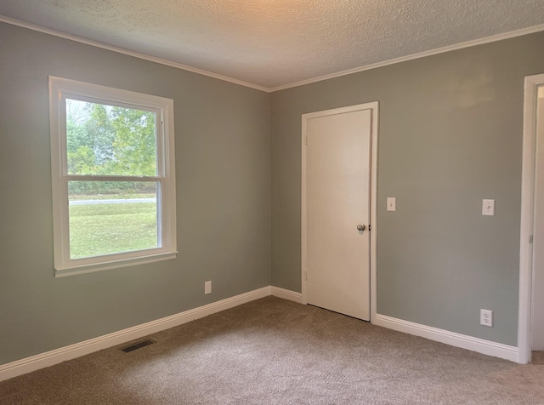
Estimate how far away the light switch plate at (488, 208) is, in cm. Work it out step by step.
Endpoints: (488, 198), (488, 215)
Actual size ≈ 12.8 cm
Size in the image = 215 - 198 = 17 px
Focal length ≈ 360 px
Depth = focal length × actual size / size in the image = 360 × 12.8 / 17 = 271.1 cm
